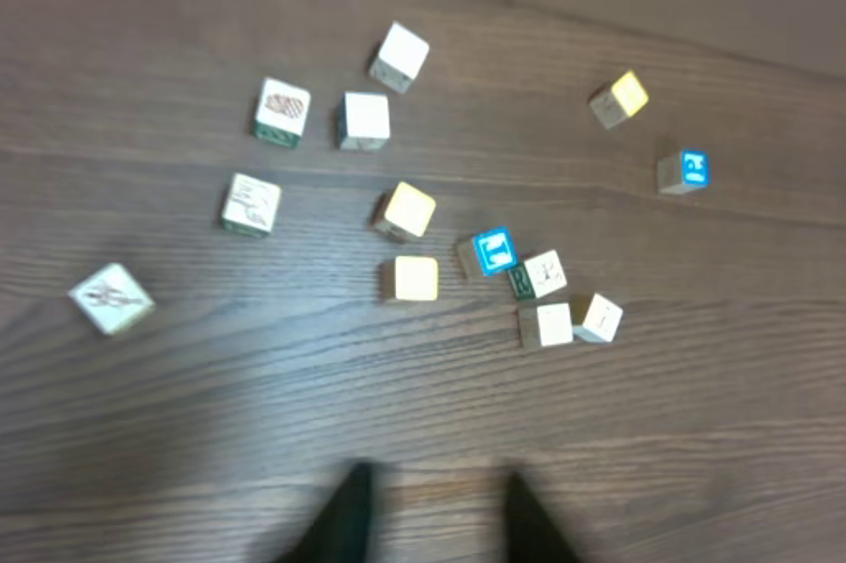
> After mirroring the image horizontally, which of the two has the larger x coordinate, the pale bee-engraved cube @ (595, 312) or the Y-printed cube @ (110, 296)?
the Y-printed cube
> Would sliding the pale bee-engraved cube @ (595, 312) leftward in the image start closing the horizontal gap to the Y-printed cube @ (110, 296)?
yes
